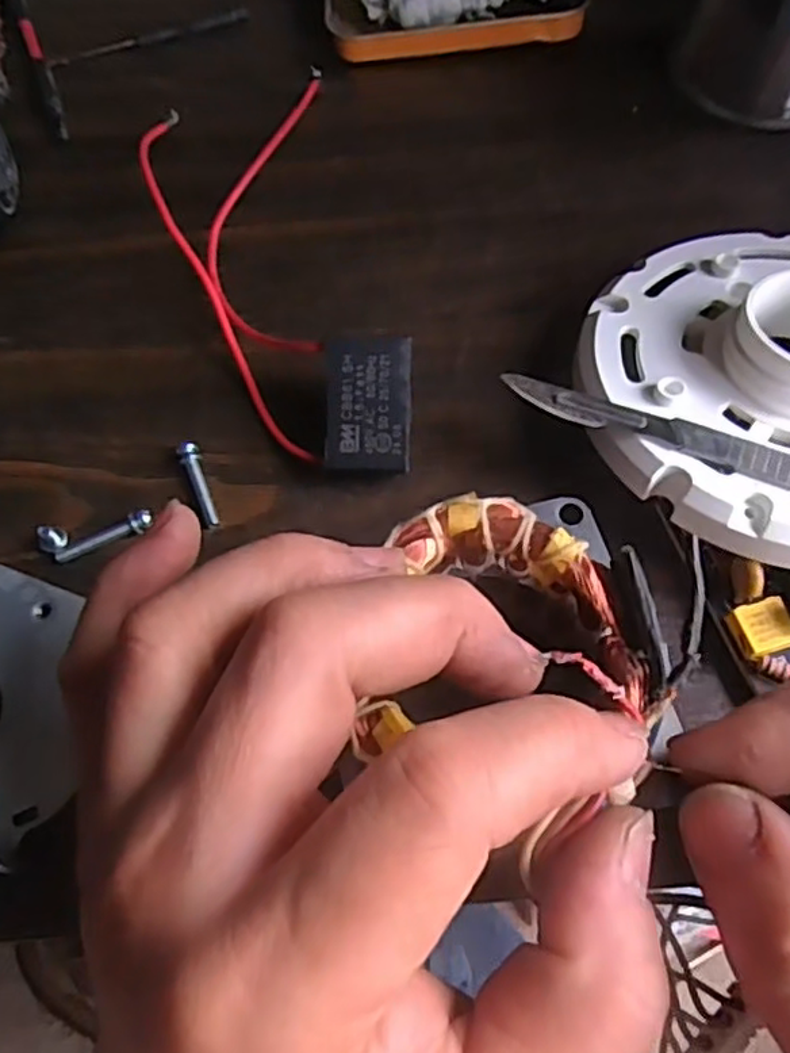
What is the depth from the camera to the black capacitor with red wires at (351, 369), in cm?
24.4
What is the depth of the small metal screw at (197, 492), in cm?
22.4
